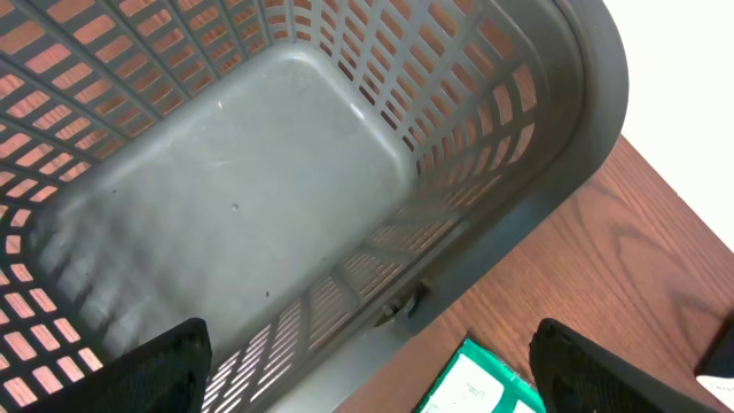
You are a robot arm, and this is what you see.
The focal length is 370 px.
lateral correction for the grey basket at (x=268, y=201) ... left
gripper move toward the green packet at (x=477, y=386) (centimeters) ... 11.9 to the right, 28.4 down and 20.8 forward
gripper approach distance the grey basket at (x=268, y=201) (centimeters) ... 29.9
